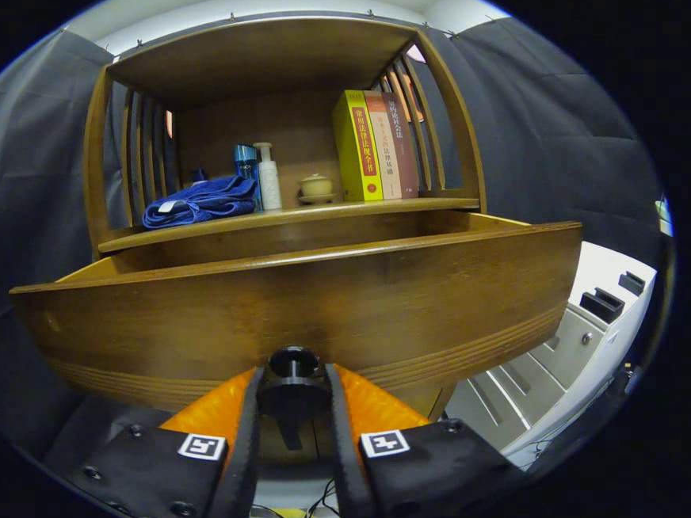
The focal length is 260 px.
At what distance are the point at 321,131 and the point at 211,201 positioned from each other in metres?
0.409

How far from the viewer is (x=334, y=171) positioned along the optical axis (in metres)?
0.648

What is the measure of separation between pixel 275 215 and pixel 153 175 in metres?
0.369

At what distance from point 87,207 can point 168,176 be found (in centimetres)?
30.6

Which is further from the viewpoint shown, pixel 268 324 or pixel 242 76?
pixel 242 76

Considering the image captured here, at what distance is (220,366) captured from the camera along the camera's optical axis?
14.5 centimetres

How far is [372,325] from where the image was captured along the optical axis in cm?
16.1

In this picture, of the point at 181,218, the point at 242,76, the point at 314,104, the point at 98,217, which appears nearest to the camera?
the point at 98,217

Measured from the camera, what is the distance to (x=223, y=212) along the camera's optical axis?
1.250 feet

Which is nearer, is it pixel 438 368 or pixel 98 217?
pixel 438 368

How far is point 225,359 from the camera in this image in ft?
0.477

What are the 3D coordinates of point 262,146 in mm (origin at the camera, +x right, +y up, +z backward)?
(-187, 318, -551)

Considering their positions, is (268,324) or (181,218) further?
(181,218)

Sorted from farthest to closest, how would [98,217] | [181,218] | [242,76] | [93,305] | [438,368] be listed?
[242,76] → [181,218] → [98,217] → [438,368] → [93,305]

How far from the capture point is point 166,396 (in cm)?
13.8

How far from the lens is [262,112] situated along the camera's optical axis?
1.872 feet

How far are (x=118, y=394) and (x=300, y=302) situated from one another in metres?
0.200

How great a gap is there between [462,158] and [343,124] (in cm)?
31.0

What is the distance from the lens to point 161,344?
5.24 inches

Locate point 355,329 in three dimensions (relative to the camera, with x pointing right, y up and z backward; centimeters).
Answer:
(0.7, -5.1, -16.0)

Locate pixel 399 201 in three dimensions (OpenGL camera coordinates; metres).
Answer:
(0.080, 0.093, -0.360)

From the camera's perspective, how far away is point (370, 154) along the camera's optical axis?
0.490m

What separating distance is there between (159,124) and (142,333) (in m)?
0.592
